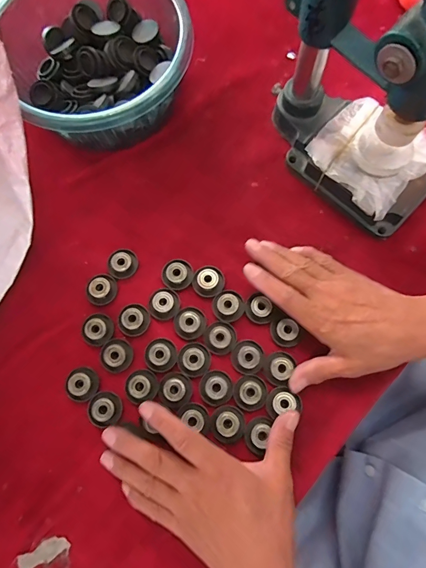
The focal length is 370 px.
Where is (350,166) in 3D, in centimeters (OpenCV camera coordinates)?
(14.5, -12.3, 38.4)

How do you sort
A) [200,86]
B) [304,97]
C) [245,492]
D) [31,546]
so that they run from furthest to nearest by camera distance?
[200,86]
[304,97]
[31,546]
[245,492]

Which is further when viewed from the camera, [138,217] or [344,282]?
[138,217]

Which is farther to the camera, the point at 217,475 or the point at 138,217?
the point at 138,217

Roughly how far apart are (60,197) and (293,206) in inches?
10.09

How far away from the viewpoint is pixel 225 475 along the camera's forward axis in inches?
12.52

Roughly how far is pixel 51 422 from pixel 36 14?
455 mm

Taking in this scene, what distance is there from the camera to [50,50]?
1.447 feet

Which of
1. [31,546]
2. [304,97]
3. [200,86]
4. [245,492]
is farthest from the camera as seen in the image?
[200,86]

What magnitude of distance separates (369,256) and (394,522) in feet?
0.83

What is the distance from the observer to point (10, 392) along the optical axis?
14.64 inches

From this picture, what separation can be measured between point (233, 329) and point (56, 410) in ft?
0.63

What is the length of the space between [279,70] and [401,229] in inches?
9.89

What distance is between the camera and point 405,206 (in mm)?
378

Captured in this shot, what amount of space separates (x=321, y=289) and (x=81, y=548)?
32.7cm

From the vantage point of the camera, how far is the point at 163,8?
0.42 meters

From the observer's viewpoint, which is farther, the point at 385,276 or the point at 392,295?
the point at 385,276

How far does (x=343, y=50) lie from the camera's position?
0.31 metres

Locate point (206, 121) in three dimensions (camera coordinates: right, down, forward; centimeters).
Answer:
(-0.8, -19.3, 43.3)

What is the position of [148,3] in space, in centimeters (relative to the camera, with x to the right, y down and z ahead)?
(-7.5, -32.6, 42.2)

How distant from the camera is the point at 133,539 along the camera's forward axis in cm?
34.2

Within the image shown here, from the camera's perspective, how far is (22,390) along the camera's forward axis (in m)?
0.37

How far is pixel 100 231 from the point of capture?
406mm
